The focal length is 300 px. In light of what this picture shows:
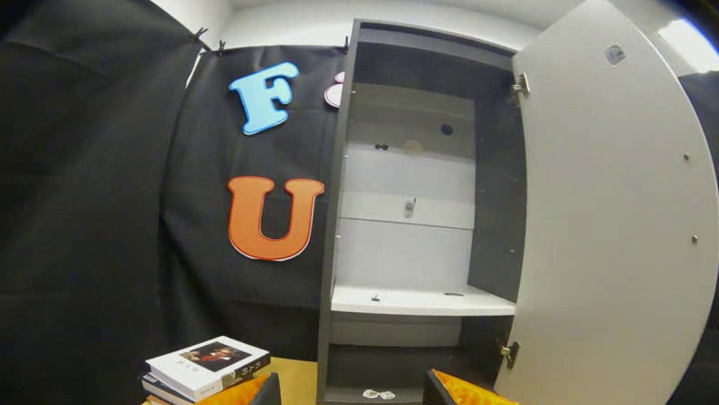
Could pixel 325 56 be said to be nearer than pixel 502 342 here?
No

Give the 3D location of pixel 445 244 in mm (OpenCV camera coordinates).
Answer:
(215, 113, 698)

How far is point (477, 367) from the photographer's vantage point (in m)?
0.491

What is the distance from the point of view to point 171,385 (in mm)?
357

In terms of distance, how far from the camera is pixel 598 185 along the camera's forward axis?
0.941ft

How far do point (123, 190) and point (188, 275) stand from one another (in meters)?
0.379

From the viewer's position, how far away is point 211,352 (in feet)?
1.664

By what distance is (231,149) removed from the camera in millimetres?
901

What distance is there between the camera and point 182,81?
827 mm

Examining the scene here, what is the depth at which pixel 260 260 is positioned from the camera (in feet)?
2.668

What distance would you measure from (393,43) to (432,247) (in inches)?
21.54

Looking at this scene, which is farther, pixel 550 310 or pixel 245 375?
pixel 245 375

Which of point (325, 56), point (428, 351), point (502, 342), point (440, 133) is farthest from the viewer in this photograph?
point (325, 56)

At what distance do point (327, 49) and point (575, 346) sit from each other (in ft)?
4.357

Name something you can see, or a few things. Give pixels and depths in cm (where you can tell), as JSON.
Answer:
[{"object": "grey cabinet", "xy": [418, 220], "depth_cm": 70.6}, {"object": "white shelf", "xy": [418, 300]}]

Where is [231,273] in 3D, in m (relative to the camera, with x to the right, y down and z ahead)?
(-0.390, 0.231, 0.798)

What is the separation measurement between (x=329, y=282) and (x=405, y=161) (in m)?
0.446

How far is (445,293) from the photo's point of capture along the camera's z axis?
555 millimetres
